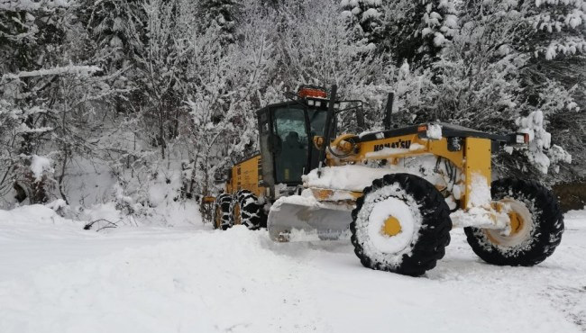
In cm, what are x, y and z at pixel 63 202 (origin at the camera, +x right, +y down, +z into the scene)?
(-426, 68, 829)

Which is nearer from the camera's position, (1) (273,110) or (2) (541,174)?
(1) (273,110)

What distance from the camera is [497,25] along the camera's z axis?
1548 centimetres

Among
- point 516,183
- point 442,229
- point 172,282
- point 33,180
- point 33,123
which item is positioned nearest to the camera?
point 172,282

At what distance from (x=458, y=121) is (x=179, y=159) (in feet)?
35.6

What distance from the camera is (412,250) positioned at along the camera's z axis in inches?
165

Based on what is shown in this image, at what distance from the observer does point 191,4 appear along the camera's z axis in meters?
17.4

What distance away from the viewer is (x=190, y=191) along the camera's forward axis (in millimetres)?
16391

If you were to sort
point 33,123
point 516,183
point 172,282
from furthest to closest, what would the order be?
point 33,123 > point 516,183 > point 172,282

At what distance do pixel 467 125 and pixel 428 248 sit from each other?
13.2 meters

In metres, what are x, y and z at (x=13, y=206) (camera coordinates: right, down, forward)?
(-7.25, 1.04, 11.56)

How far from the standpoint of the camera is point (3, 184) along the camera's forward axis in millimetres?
9578

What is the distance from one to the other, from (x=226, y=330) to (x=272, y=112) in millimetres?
5191

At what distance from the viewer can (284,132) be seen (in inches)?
299

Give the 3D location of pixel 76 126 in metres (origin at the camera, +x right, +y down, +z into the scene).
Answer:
(-6.05, -1.12, 12.46)

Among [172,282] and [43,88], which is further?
[43,88]

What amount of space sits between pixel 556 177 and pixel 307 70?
403 inches

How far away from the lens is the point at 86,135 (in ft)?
46.7

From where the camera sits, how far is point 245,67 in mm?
16734

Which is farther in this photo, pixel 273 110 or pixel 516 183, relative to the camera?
pixel 273 110

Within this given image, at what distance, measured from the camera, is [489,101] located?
613 inches

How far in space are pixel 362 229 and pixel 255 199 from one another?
11.6 ft

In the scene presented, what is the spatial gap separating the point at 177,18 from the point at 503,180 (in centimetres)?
1467
